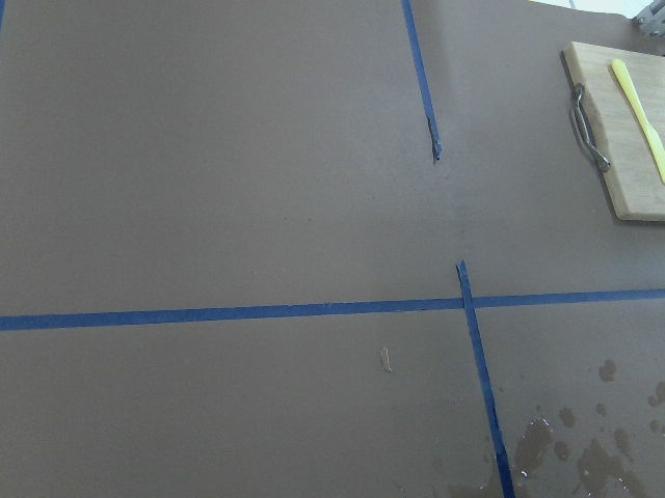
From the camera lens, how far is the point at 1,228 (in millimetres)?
353

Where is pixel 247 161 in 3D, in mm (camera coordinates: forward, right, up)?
(430, -76, 81)

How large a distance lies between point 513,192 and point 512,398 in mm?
211

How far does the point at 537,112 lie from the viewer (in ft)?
1.833

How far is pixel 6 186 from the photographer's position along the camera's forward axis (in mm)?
364

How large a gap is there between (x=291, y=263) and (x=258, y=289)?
37mm

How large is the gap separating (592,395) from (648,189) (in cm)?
25.3

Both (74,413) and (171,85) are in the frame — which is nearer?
(74,413)

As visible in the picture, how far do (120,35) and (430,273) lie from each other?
0.356 meters

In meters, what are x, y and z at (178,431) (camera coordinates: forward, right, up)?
(0.341, -0.109, -0.127)

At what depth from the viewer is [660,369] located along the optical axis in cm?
48.2

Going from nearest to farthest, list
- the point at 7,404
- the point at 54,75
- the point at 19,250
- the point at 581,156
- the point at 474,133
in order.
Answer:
the point at 7,404
the point at 19,250
the point at 54,75
the point at 474,133
the point at 581,156

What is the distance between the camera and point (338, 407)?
379 mm

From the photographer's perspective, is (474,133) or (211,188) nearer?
(211,188)

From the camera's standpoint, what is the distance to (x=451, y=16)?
0.574 meters

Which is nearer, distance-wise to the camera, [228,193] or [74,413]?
[74,413]

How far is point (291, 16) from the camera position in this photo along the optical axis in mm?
503

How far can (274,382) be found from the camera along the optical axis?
0.371 meters

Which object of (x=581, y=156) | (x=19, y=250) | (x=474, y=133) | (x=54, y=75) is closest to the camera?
(x=19, y=250)

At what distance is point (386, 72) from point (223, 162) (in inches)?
8.27

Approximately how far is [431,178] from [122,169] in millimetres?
285

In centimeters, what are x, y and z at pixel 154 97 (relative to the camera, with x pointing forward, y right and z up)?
(42.6, -15.7, 13.7)

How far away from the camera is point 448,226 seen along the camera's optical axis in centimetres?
46.8
